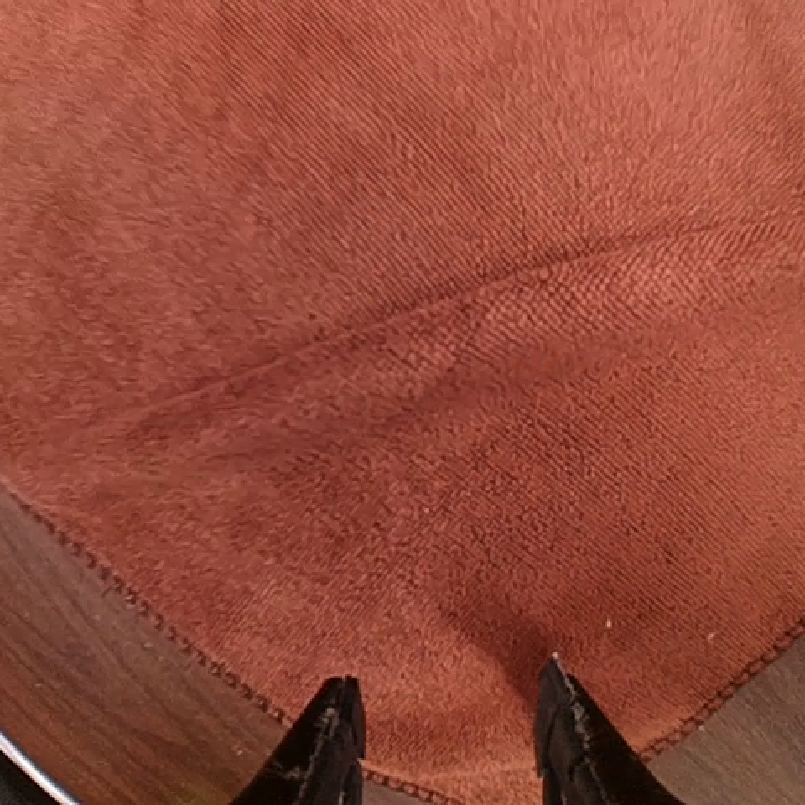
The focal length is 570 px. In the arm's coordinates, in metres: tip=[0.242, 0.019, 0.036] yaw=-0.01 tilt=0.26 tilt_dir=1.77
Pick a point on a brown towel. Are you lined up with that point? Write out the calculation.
Brown towel: pixel (445, 342)
Spot straight below the gripper: (457, 615)
Error right in the picture ≈ -0.001 m
Error up in the picture ≈ 0.061 m
Picture right, in the arm's axes = (cos(yaw), sin(yaw)) = (cos(-0.01), sin(-0.01)) = (1.000, -0.010)
Picture up, in the arm's axes = (-sin(yaw), cos(yaw)) = (0.010, 1.000)
Move = error right × picture right + error up × picture up = -0.001 × (1.000, -0.010) + 0.061 × (0.010, 1.000) = (0.000, 0.061) m
Goal = tip + move = (0.242, 0.019) + (0.000, 0.061) = (0.242, 0.080) m
Length of the move = √(0.000² + 0.061²) = 0.061 m
Lined up (within 0.02 m)? 0.061 ≥ 0.02, so no
